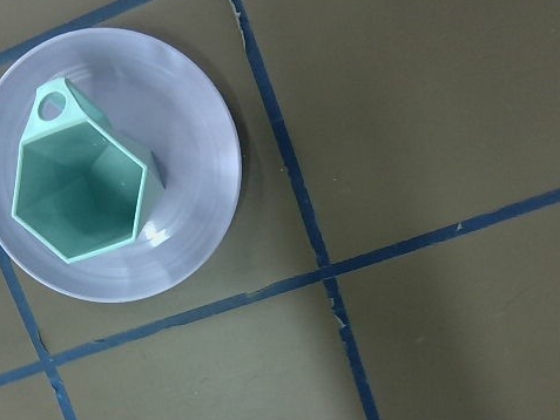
<question>The plate at pixel (156,96): how wide?</question>
<answer>about 20.6 centimetres</answer>
<question>the depth at the plate at pixel (156,96)?</question>
<answer>about 41.2 centimetres</answer>
